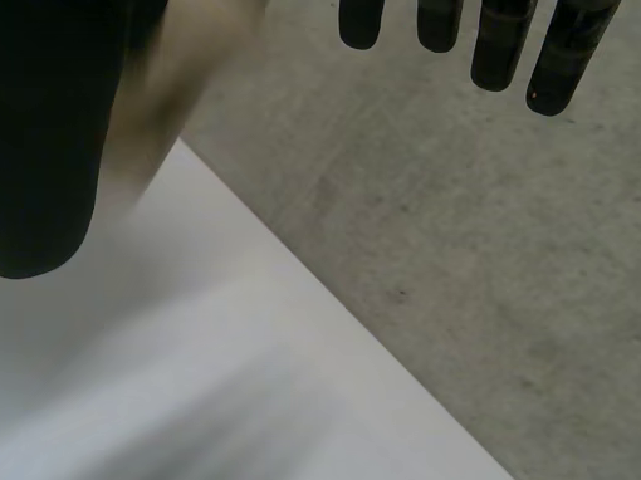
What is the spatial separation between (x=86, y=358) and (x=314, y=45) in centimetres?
52.5

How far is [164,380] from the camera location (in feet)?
1.38

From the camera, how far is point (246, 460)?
1.344ft

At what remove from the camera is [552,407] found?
632mm

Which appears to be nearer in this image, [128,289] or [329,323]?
[128,289]

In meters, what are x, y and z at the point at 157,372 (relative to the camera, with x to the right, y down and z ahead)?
(-0.136, 0.111, 0.422)

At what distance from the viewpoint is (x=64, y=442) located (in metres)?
0.33

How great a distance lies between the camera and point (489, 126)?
62.5 centimetres

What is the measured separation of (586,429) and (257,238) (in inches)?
19.87

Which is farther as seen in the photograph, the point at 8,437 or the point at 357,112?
the point at 357,112

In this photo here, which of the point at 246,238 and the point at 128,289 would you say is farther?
the point at 246,238

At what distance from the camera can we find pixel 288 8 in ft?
2.38

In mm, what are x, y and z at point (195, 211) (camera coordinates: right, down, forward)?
(-168, -39, 675)

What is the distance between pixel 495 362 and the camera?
65.7 cm

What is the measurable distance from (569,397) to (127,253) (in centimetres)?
56.0

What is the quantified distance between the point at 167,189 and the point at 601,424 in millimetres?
637

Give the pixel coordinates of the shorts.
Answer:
(196, 40)

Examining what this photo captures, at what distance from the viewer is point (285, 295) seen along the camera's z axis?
0.66 metres
